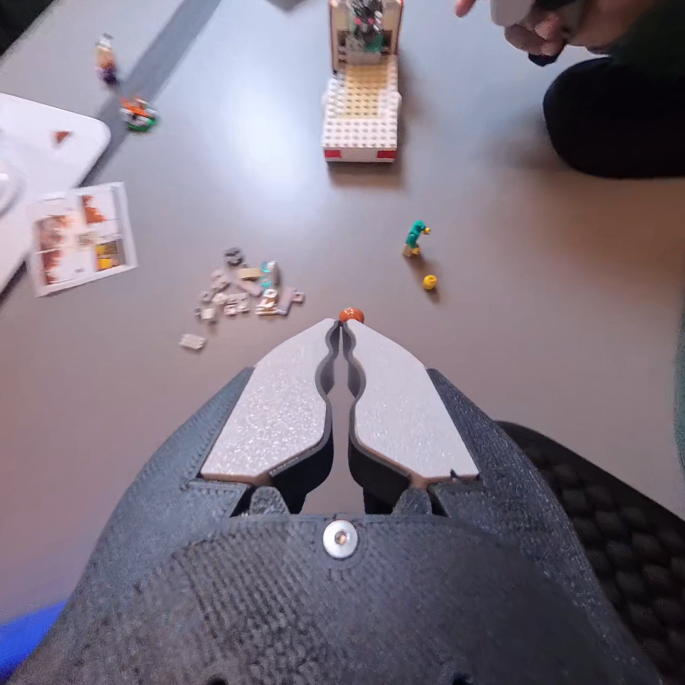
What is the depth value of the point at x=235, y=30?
About 12.9 in
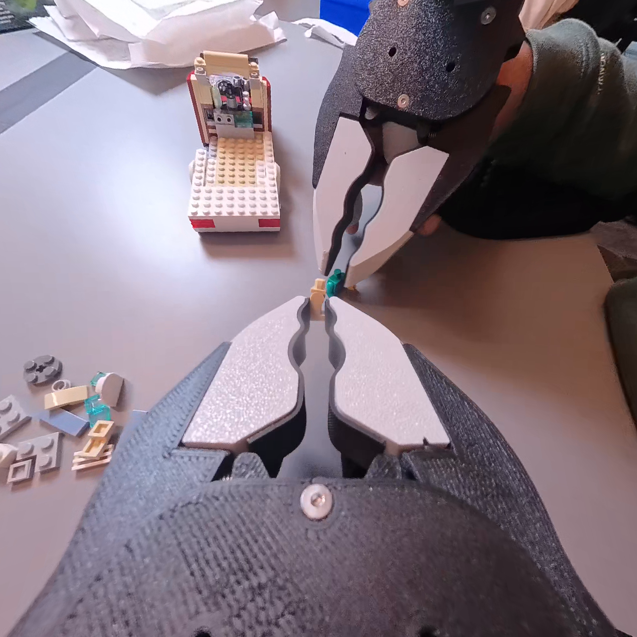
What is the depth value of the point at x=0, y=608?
About 4.1 in
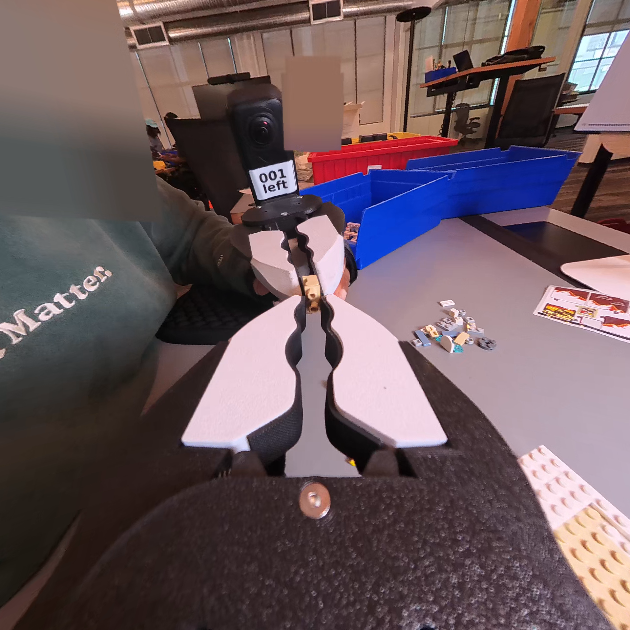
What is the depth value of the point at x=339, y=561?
About 1.7 in
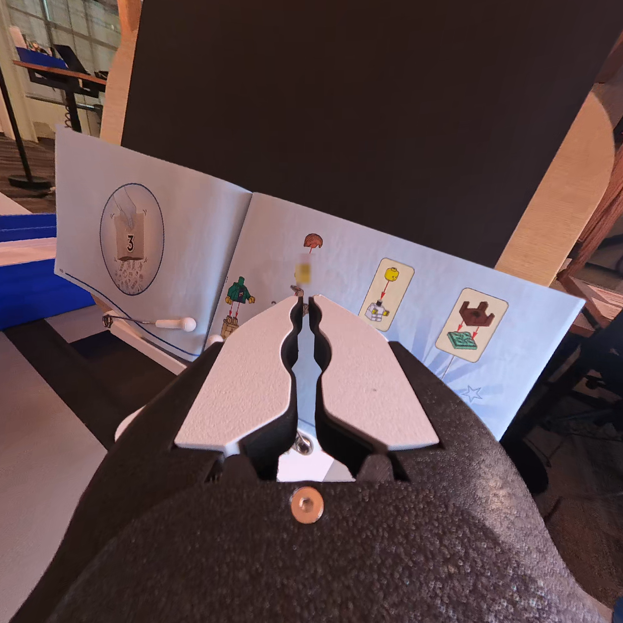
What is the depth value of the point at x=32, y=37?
About 188.7 in
